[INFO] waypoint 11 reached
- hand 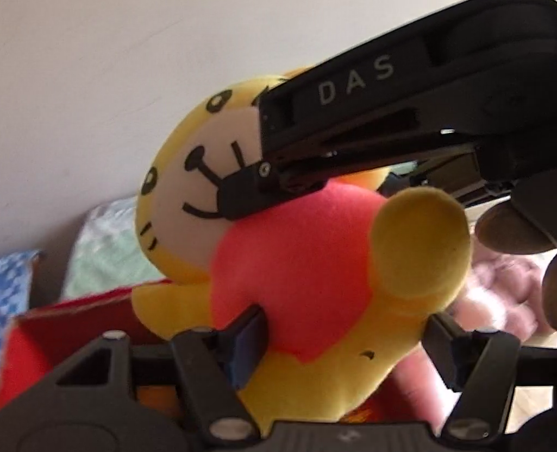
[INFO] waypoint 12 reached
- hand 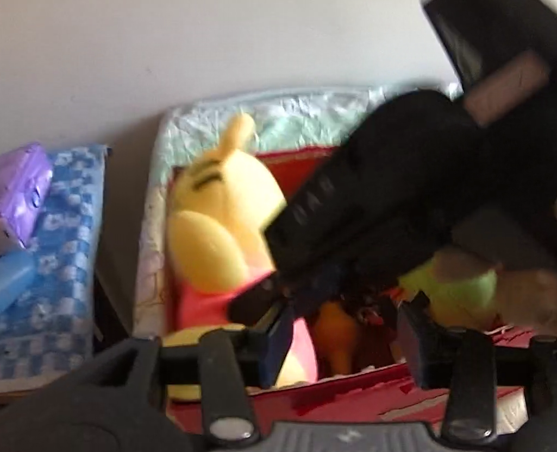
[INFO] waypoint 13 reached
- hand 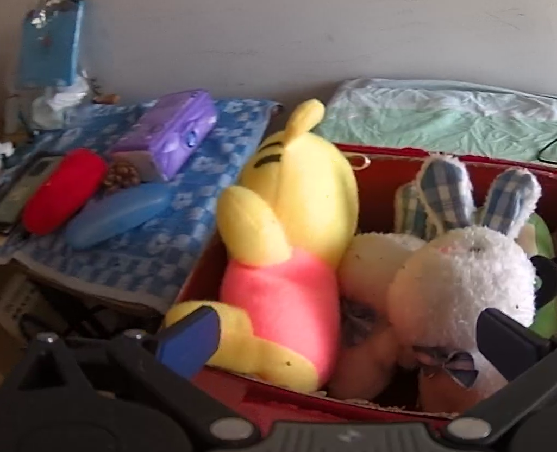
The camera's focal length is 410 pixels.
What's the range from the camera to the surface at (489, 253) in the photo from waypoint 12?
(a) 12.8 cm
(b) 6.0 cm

(a) 12.8 cm

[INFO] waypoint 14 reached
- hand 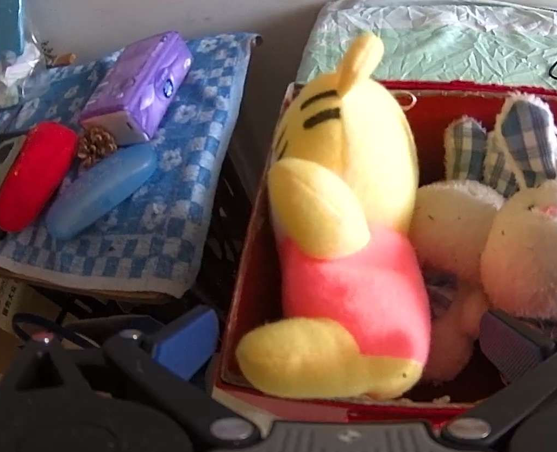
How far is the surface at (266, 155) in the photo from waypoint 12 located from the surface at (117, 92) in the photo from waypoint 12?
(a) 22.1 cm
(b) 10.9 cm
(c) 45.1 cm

(c) 45.1 cm

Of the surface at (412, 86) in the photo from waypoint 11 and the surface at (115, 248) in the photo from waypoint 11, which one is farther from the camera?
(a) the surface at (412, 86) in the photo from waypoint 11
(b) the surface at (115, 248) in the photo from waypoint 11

(b) the surface at (115, 248) in the photo from waypoint 11

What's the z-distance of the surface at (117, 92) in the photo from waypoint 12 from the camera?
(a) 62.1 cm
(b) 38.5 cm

(a) 62.1 cm

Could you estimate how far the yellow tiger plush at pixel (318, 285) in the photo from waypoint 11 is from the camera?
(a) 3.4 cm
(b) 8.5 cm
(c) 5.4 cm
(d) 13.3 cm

(d) 13.3 cm

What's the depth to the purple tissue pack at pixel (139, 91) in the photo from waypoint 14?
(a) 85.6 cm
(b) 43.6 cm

(b) 43.6 cm

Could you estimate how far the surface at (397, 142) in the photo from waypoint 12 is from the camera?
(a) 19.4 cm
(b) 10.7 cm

(b) 10.7 cm

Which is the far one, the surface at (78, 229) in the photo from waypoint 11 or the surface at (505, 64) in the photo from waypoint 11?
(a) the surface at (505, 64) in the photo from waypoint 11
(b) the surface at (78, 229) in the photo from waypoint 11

(b) the surface at (78, 229) in the photo from waypoint 11

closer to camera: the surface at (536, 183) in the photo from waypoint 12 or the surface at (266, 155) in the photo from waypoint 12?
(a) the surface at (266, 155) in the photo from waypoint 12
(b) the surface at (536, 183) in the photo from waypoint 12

(b) the surface at (536, 183) in the photo from waypoint 12

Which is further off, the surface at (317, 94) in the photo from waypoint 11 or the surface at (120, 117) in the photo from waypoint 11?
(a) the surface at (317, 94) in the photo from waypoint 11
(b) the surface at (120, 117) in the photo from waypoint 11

(b) the surface at (120, 117) in the photo from waypoint 11

